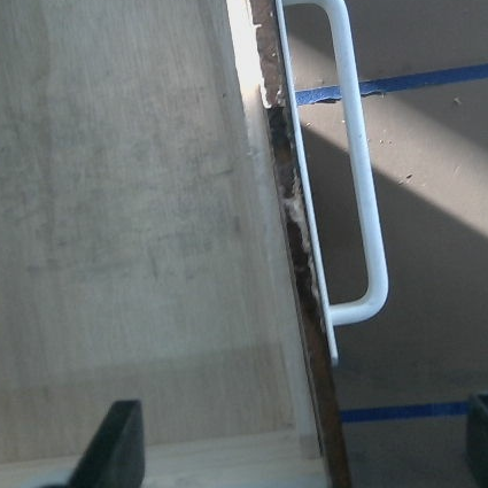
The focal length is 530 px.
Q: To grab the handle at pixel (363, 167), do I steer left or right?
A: Hmm, right.
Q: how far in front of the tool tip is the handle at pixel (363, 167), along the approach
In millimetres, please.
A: About 111 millimetres along the axis.
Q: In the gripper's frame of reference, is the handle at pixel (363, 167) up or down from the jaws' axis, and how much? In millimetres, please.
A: Go 71 millimetres up.
